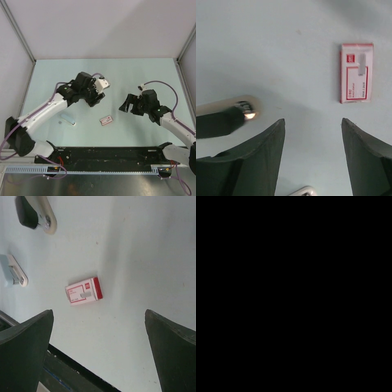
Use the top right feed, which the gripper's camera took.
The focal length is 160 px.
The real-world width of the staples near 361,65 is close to 39 millimetres.
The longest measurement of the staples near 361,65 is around 74 millimetres.
